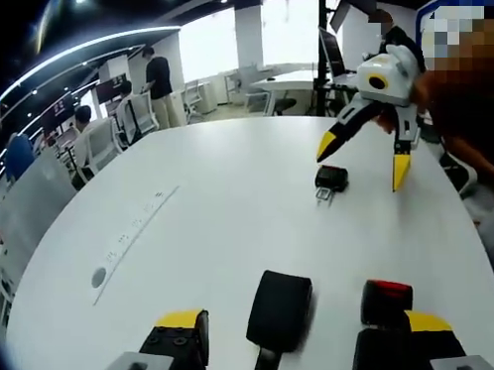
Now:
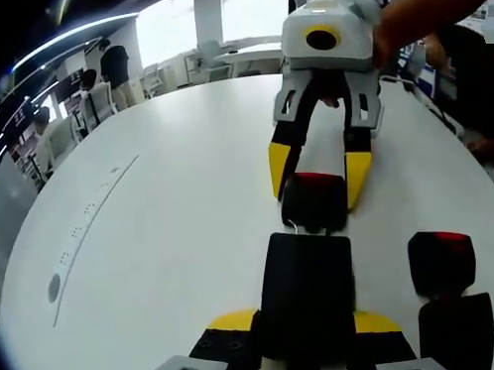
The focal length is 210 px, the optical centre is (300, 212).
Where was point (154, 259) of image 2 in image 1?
[189, 271]
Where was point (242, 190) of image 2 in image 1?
[257, 232]
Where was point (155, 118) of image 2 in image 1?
[194, 149]
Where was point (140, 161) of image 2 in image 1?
[181, 191]
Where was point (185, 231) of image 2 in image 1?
[213, 255]
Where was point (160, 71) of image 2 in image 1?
[200, 88]
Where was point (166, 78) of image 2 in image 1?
[206, 95]
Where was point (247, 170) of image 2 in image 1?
[263, 215]
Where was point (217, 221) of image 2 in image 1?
[237, 252]
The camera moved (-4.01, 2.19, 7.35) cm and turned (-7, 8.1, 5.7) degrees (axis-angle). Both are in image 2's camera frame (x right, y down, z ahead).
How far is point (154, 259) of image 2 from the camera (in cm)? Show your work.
In image 1: (189, 271)
Lens distortion: too large to triangulate
Estimated depth ≈ 14.6 cm
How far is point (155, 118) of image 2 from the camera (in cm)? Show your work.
In image 1: (194, 149)
Lens distortion: too large to triangulate
Estimated depth ≈ 37.5 cm
